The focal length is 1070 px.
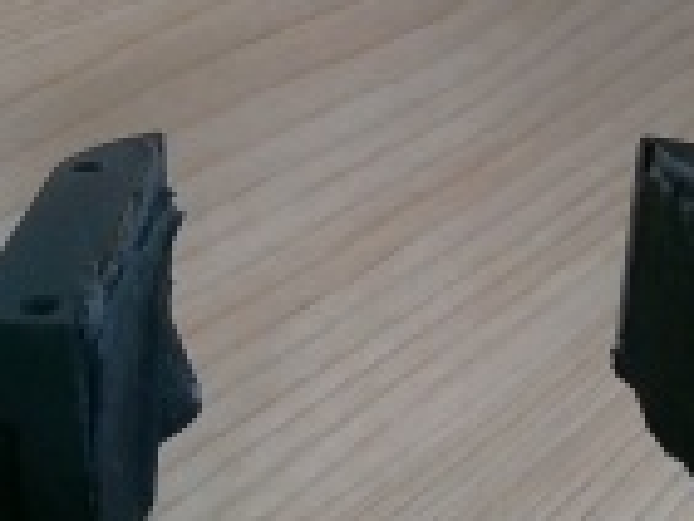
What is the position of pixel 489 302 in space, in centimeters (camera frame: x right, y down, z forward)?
(2.6, 0.7, 19.7)

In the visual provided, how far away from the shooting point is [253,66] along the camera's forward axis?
0.624 ft

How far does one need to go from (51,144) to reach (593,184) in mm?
107

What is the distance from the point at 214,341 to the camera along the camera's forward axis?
0.172 meters

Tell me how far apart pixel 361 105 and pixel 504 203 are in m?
0.033

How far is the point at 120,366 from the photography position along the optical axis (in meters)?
0.085

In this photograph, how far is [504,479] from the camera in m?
0.187

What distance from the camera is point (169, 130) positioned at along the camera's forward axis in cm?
18.0

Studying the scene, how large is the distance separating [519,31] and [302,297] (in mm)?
79

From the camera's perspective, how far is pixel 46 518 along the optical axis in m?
0.078

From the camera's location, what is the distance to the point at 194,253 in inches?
6.87

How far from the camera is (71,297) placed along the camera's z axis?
0.077m

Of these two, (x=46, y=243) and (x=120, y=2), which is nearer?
(x=46, y=243)

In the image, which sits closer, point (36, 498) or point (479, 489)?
point (36, 498)

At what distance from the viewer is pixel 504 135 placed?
21.0 centimetres

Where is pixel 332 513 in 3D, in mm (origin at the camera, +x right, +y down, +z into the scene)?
(-3, 40, 172)

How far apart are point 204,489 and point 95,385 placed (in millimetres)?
91

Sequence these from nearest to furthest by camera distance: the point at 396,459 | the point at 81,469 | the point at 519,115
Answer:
the point at 81,469
the point at 396,459
the point at 519,115

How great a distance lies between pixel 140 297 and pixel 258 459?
3.24 inches

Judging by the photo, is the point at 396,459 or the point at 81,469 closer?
the point at 81,469

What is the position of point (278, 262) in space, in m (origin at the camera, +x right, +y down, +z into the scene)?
(-0.012, 0.000, 0.181)

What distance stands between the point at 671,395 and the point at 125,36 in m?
0.118

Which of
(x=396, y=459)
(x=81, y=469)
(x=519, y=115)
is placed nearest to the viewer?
(x=81, y=469)
